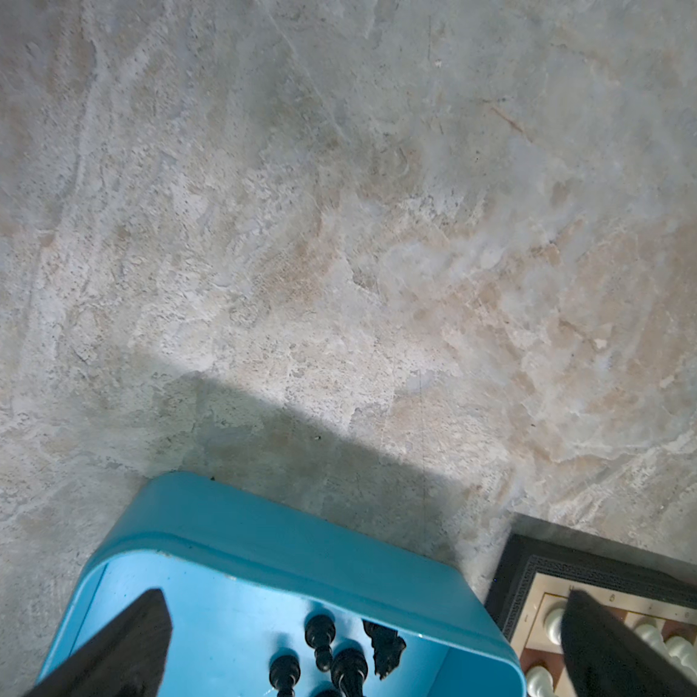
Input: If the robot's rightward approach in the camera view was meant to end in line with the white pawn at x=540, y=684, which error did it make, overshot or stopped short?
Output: Stopped short
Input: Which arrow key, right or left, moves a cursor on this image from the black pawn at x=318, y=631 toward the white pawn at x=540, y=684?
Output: Right
